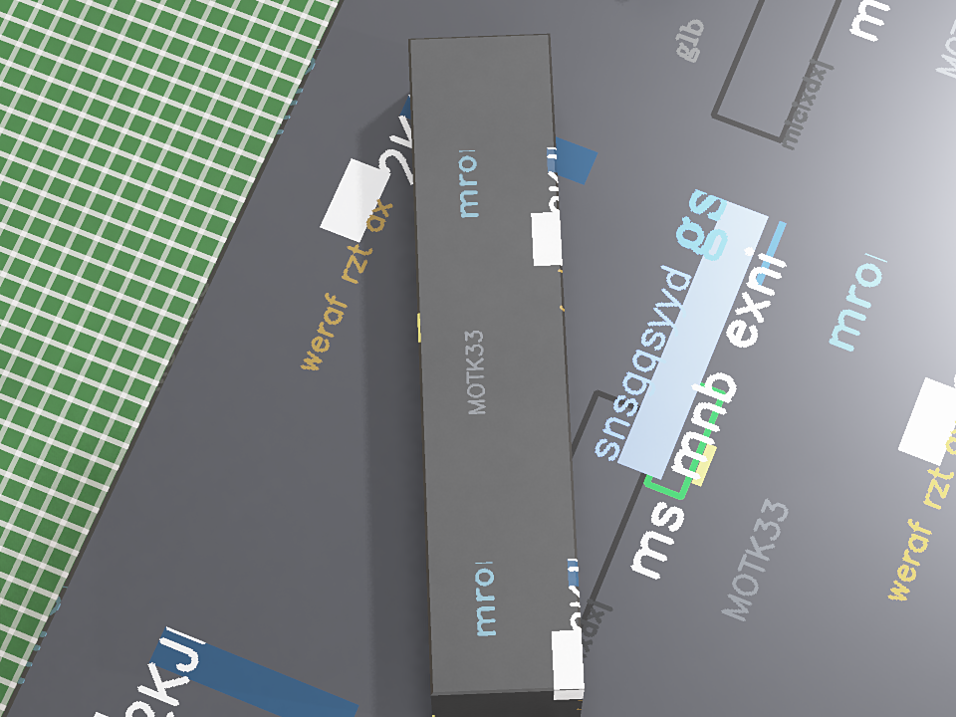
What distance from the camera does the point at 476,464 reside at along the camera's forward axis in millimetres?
919

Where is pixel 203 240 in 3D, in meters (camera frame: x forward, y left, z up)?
(1.815, 0.166, 0.071)

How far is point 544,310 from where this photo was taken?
93.5 centimetres

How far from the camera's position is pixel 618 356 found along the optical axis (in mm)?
974

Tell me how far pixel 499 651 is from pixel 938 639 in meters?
0.145

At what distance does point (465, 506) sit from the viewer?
3.001 feet

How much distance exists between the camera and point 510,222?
0.945 metres

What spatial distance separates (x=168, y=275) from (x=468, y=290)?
889mm

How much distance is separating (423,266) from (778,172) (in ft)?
0.436

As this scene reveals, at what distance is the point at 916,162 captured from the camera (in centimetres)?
99.6

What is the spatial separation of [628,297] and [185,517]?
0.161m

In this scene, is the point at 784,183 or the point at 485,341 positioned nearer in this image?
the point at 485,341

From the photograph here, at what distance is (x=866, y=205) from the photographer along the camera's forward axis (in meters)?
0.991

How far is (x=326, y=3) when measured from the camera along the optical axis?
1867 millimetres

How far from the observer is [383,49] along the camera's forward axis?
3.314 ft

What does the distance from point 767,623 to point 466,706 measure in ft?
0.336

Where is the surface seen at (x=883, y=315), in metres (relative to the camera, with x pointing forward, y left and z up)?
(0.978, -0.132, 0.014)

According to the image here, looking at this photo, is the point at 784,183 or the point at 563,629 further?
the point at 784,183

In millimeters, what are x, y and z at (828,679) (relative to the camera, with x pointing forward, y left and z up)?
(938, -110, -101)
